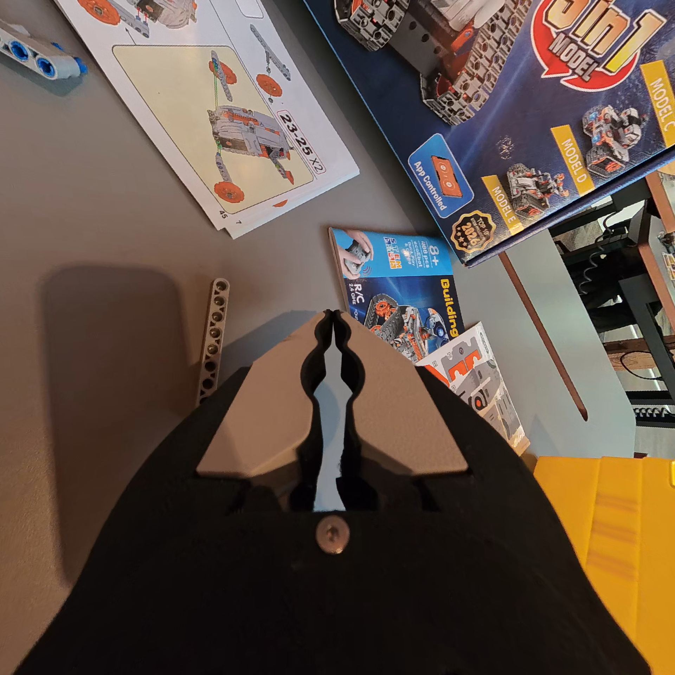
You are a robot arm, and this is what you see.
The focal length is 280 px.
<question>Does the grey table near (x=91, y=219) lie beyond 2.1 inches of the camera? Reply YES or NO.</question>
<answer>YES</answer>
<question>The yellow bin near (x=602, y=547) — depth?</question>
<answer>7.8 inches</answer>
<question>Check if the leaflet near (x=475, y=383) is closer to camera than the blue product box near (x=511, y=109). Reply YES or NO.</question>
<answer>NO</answer>
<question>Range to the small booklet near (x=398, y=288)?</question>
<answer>8.5 inches</answer>
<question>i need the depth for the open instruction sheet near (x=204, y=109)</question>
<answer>6.2 inches</answer>
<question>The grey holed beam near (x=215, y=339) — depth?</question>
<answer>5.3 inches</answer>
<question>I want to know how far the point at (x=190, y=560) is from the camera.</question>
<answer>1.8 inches</answer>
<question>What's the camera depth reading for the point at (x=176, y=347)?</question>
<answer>5.2 inches</answer>
